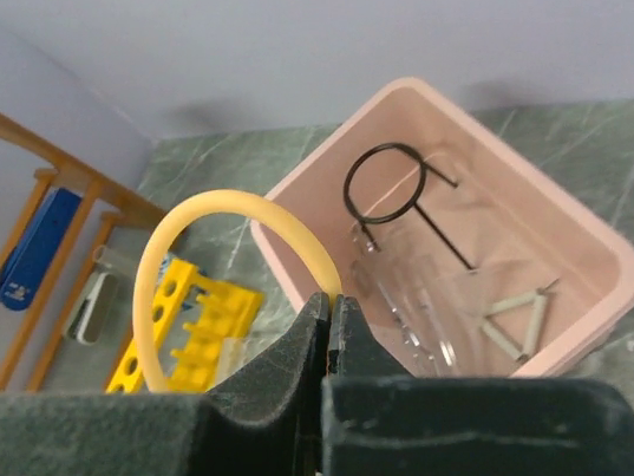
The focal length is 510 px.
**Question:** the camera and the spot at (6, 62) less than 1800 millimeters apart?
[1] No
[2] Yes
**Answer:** [2] Yes

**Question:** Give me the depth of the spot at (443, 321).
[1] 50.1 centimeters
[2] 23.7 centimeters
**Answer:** [1] 50.1 centimeters

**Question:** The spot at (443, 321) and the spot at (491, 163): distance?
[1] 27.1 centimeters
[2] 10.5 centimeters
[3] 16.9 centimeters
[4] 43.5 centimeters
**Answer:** [3] 16.9 centimeters

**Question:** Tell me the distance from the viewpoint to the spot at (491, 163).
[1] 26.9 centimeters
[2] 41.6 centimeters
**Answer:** [2] 41.6 centimeters

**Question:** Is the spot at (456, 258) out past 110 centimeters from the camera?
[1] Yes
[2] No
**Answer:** [2] No

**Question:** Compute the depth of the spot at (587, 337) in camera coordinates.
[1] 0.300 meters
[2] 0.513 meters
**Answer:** [1] 0.300 meters

